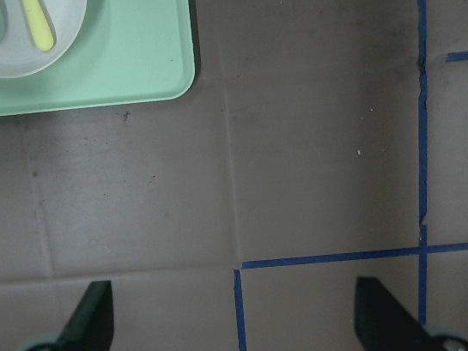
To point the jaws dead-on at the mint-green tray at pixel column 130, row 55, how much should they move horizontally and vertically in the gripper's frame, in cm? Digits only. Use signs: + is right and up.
-9.9, 13.2
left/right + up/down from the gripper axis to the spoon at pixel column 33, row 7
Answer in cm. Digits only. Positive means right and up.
-20.5, 18.4
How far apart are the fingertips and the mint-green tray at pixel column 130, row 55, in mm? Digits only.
360
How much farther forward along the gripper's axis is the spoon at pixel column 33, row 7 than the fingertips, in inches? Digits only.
12.1
